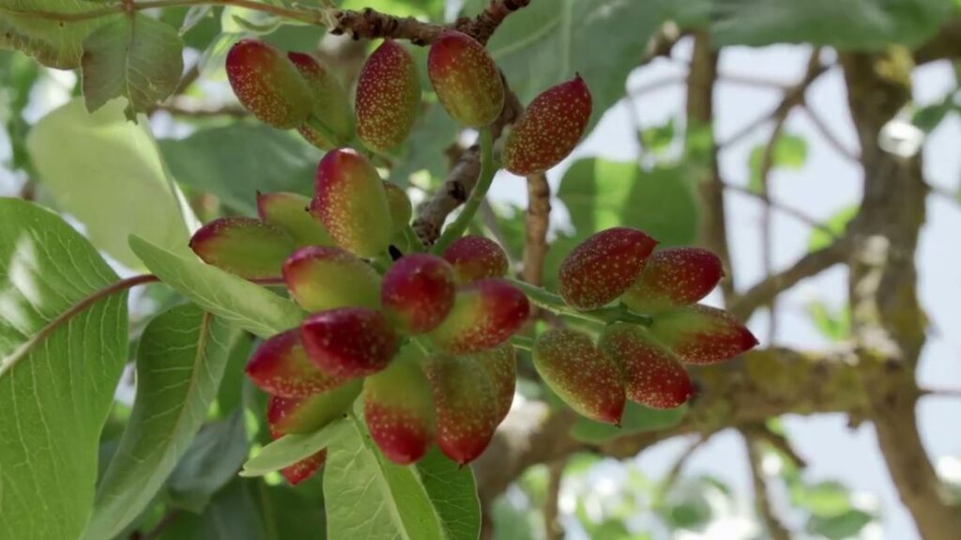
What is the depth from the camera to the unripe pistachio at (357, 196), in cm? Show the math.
Opposite edges: (352, 148), (352, 253)
True size parallel to the image plane ≈ 2.1 cm
Size in pixels = 253 - 148 = 105 px
Focal length ≈ 2280 px
Distance from the camera = focal length × true size / size in pixels = 2280 × 2.1 / 105 = 45.6 cm
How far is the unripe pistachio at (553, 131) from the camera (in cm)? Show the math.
Opposite edges: (585, 81), (508, 171)
True size parallel to the image plane ≈ 2.5 cm
Size in pixels = √((585 - 508)² + (171 - 81)²) = 118 px
Distance from the camera = focal length × true size / size in pixels = 2280 × 2.5 / 118 = 48.3 cm
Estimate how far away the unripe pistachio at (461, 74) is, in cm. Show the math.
Opposite edges: (441, 34), (492, 124)
True size parallel to the image plane ≈ 2.2 cm
Size in pixels = √((492 - 441)² + (124 - 34)²) = 103 px
Distance from the camera = focal length × true size / size in pixels = 2280 × 2.2 / 103 = 48.7 cm
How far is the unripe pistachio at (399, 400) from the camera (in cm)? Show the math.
Opposite edges: (403, 348), (403, 465)
True size parallel to the image plane ≈ 2.3 cm
Size in pixels = 465 - 348 = 117 px
Distance from the camera = focal length × true size / size in pixels = 2280 × 2.3 / 117 = 44.8 cm
